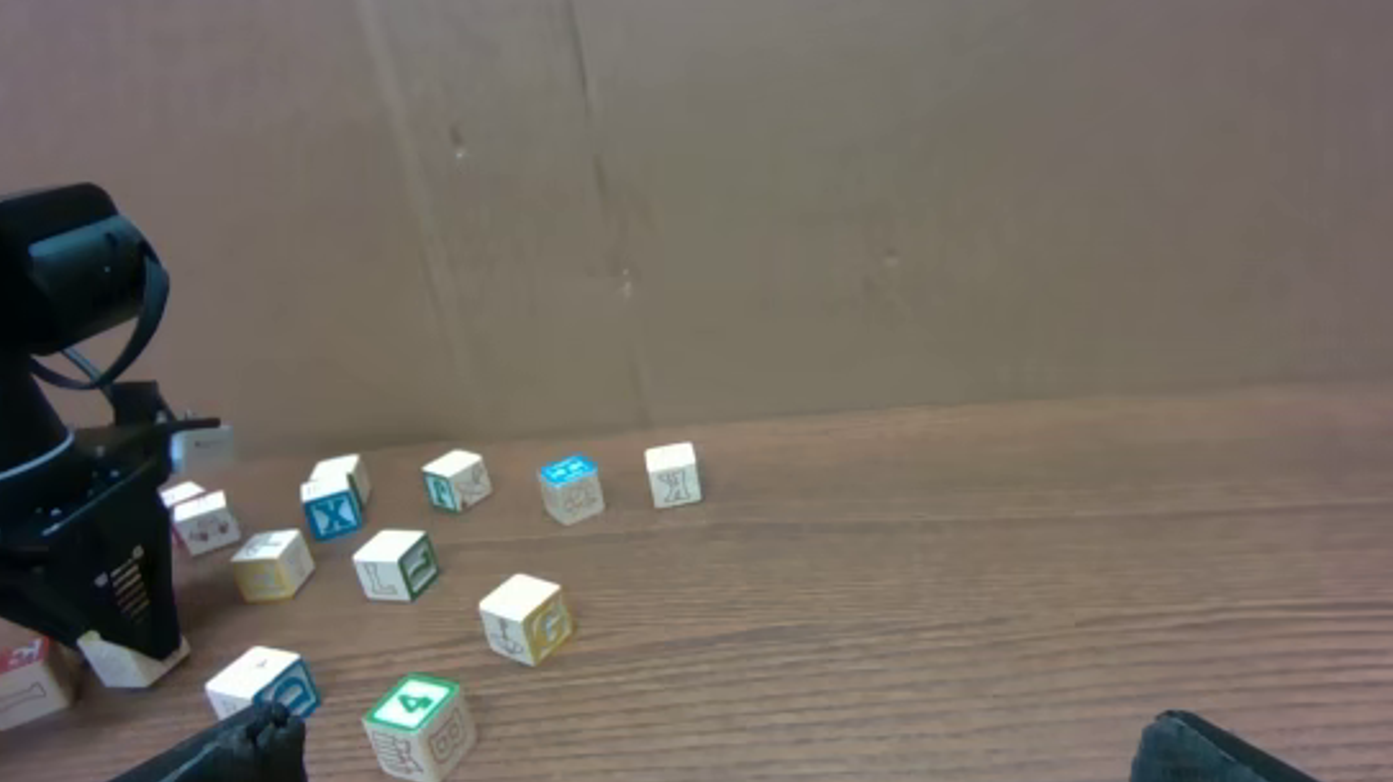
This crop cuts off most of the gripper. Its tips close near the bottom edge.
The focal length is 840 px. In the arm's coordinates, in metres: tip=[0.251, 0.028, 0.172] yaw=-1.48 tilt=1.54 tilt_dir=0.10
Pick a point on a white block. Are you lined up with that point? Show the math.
White block: pixel (527, 619)
Spot straight below the gripper: below the picture
Error right in the picture ≈ -0.124 m
Error up in the picture ≈ 0.247 m
Picture right, in the arm's axes = (cos(yaw), sin(yaw)) = (cos(-1.48), sin(-1.48)) = (0.091, -0.996)
Picture up, in the arm's axes = (-sin(yaw), cos(yaw)) = (0.996, 0.091)
Move = error right * picture right + error up * picture up = -0.124 * (0.091, -0.996) + 0.247 * (0.996, 0.091) = (0.235, 0.146) m
Goal = tip + move = (0.251, 0.028) + (0.235, 0.146) = (0.486, 0.174) m
Length of the move = sqrt(0.235^2 + 0.146^2) = 0.277 m
Lined up (within 0.02 m)? 0.277 >= 0.02, so no
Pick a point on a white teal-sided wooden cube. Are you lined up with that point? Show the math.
White teal-sided wooden cube: pixel (419, 721)
Spot straight below the gripper: below the picture
Error right in the picture ≈ -0.152 m
Error up in the picture ≈ 0.181 m
Picture right, in the arm's axes = (cos(yaw), sin(yaw)) = (cos(-1.48), sin(-1.48)) = (0.091, -0.996)
Picture up, in the arm's axes = (-sin(yaw), cos(yaw)) = (0.996, 0.091)
Move = error right * picture right + error up * picture up = -0.152 * (0.091, -0.996) + 0.181 * (0.996, 0.091) = (0.166, 0.168) m
Goal = tip + move = (0.251, 0.028) + (0.166, 0.168) = (0.417, 0.196) m
Length of the move = sqrt(0.166^2 + 0.168^2) = 0.236 m
Lined up (within 0.02 m)? 0.236 >= 0.02, so no
